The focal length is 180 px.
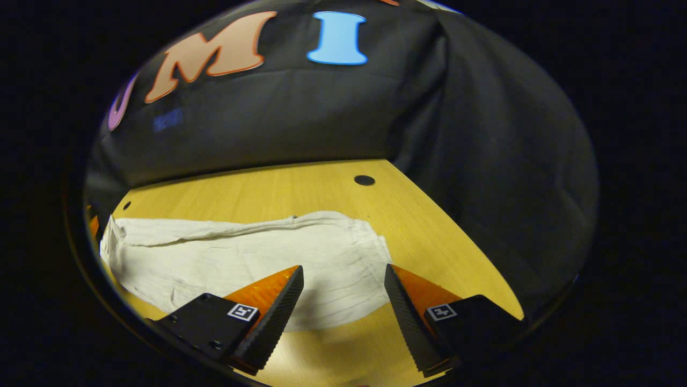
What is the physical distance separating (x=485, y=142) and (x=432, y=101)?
10.33 inches

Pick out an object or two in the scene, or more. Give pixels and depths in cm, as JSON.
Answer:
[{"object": "trousers", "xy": [242, 257], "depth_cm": 19.7}]

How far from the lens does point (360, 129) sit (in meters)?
0.458

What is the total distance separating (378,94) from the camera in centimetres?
39.2

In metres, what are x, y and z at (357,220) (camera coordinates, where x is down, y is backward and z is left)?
(0.044, -0.294, -0.023)

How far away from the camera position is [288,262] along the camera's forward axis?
0.674 feet

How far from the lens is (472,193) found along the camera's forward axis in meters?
0.544

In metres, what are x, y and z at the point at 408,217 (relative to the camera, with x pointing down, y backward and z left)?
(0.044, -0.316, -0.124)

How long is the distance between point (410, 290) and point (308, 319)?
0.124 m

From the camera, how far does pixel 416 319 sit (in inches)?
2.42

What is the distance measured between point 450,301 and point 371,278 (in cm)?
13.8

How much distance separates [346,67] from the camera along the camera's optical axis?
1.022 ft

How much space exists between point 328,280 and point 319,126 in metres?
0.392

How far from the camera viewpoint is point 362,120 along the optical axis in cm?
43.6

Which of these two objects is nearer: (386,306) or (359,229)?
(386,306)

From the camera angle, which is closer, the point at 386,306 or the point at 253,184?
the point at 386,306

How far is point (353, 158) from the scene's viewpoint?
52.3cm
